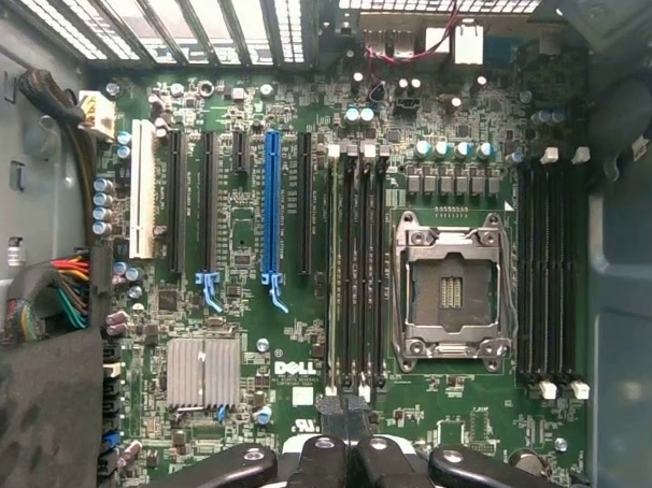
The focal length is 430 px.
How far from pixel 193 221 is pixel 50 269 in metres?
0.086

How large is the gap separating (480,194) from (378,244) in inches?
2.94

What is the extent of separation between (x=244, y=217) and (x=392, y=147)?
10.7 cm

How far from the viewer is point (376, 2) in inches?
9.38

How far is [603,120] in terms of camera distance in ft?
0.875

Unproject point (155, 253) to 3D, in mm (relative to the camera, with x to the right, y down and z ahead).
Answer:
(-111, 6, 273)

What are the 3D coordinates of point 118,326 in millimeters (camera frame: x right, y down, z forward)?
(-131, 52, 265)

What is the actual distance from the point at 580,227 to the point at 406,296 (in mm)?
126

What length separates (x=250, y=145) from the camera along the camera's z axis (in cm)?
27.8

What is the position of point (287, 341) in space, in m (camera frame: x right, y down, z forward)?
(-0.025, 0.063, 0.274)

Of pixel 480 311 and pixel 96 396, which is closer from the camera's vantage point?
pixel 96 396

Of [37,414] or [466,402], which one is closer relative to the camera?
[37,414]

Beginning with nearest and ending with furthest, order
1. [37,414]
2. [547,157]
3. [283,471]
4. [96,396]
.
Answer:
[283,471] → [37,414] → [96,396] → [547,157]

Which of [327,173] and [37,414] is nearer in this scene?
[37,414]

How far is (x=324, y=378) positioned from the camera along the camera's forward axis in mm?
272

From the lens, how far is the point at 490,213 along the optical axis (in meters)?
0.279

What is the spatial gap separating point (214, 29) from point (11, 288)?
17.1cm

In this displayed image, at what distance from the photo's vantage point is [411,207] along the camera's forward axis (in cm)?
27.9

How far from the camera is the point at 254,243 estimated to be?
10.85 inches

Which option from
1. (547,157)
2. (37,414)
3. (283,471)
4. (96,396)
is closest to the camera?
(283,471)

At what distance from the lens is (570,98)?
11.18 inches

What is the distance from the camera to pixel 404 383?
0.275m

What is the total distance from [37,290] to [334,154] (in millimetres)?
175
